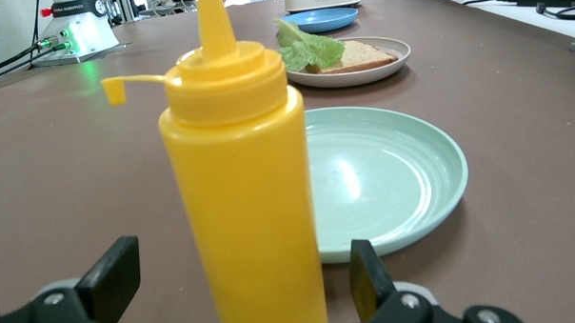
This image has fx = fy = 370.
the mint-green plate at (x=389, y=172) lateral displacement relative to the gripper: Right 10.5 centimeters
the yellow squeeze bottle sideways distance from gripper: Left 0.1 centimeters
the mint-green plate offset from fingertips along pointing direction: 12.7 centimeters
